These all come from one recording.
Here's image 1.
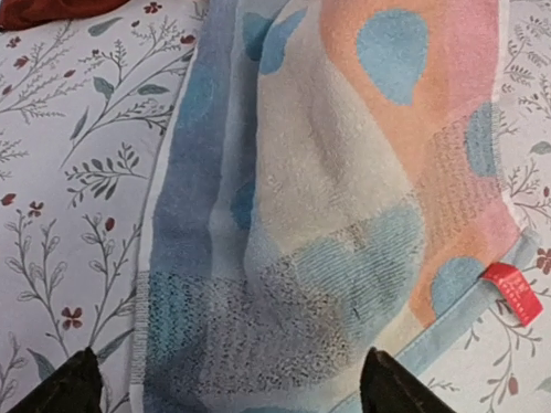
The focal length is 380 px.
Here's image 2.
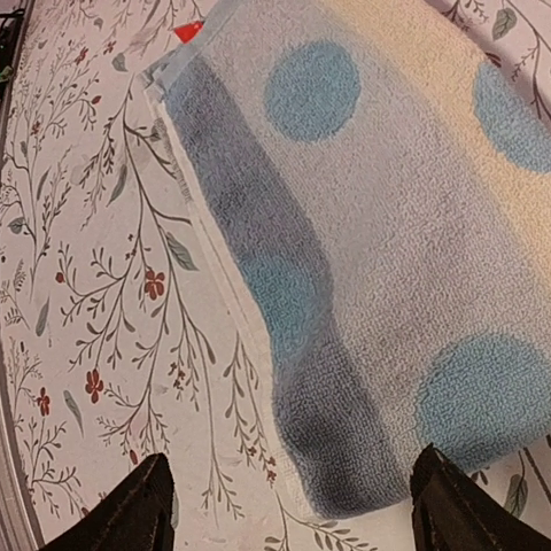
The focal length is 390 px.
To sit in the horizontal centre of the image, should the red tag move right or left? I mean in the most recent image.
Right
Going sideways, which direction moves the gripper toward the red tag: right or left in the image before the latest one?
Right
